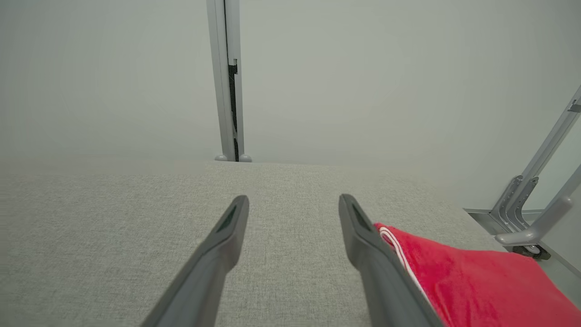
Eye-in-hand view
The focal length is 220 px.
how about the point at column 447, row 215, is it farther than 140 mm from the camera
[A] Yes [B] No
A
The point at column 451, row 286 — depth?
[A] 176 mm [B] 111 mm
A
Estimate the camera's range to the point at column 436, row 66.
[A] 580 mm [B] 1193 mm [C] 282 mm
A
